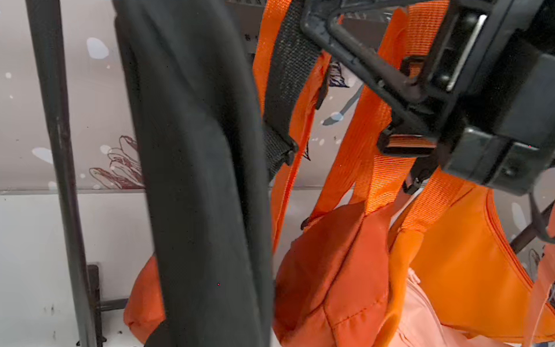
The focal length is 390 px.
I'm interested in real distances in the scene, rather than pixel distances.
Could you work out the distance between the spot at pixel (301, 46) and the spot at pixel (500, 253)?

~52.5 centimeters

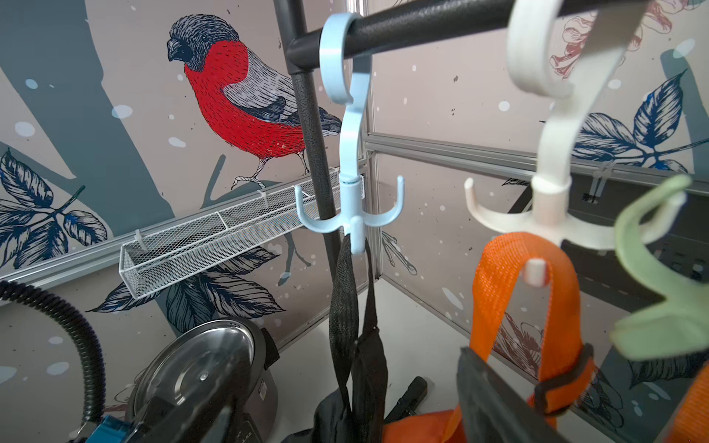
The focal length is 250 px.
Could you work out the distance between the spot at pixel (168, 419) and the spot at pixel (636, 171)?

~46.4 centimeters

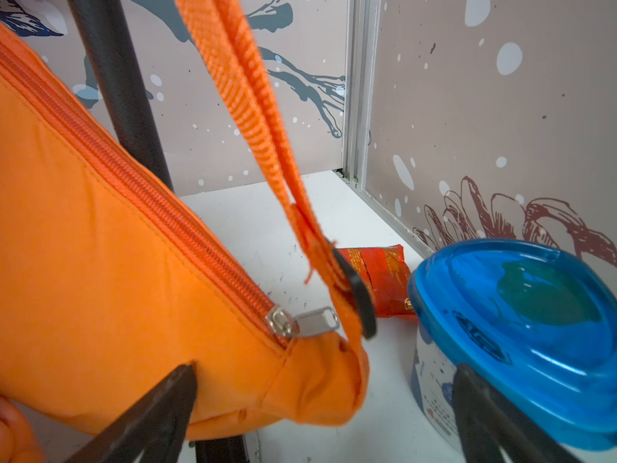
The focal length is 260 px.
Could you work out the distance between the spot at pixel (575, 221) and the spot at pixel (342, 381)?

~24.3 centimeters

